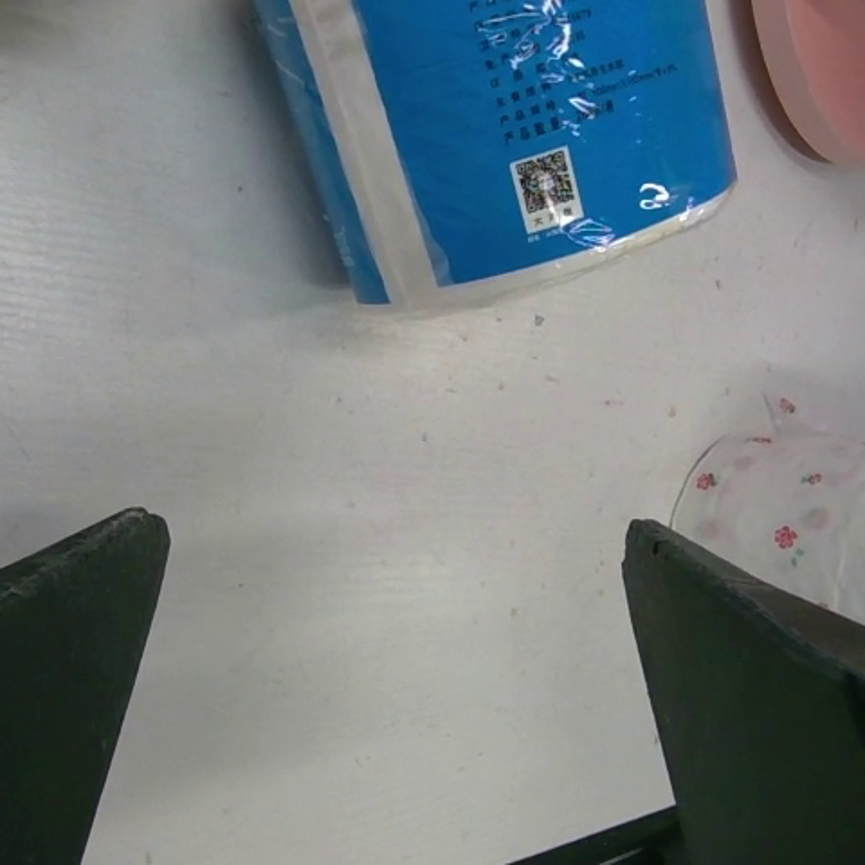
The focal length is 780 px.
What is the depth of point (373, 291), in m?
0.20
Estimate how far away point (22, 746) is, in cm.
9.8
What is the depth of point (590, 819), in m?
0.35
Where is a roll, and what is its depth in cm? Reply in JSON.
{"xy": [514, 130], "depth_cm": 16.5}
